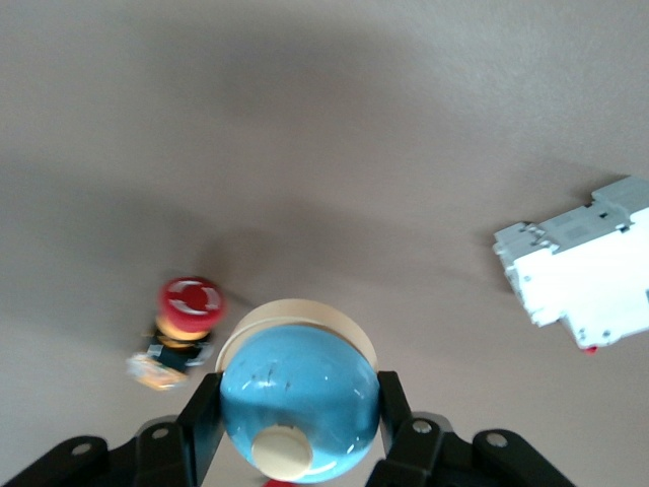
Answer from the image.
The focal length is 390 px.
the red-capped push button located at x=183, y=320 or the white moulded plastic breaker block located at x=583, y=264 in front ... The white moulded plastic breaker block
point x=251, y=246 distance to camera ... 24 cm
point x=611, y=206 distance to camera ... 19 cm
